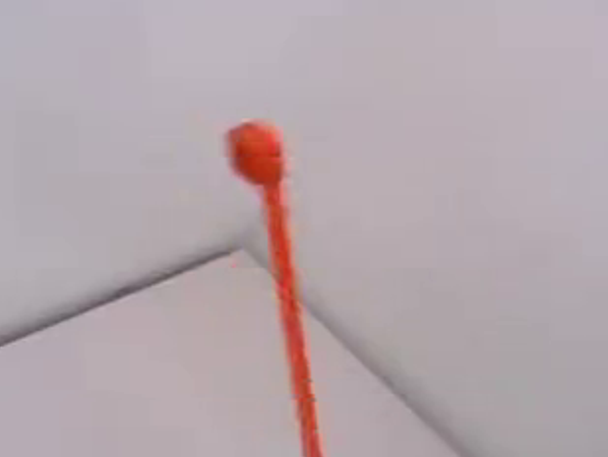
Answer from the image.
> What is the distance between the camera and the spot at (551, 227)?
About 87.4 centimeters.
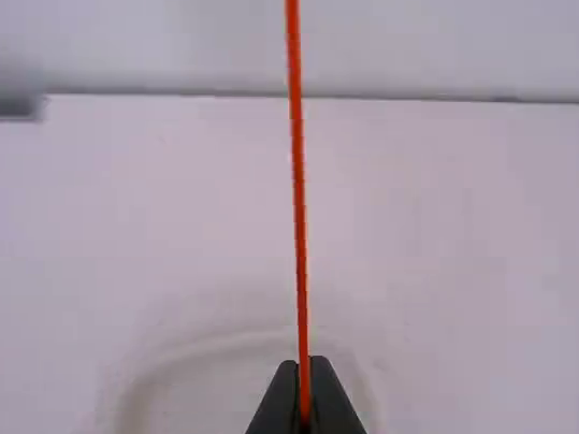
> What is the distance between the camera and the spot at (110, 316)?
About 33.7 centimeters.
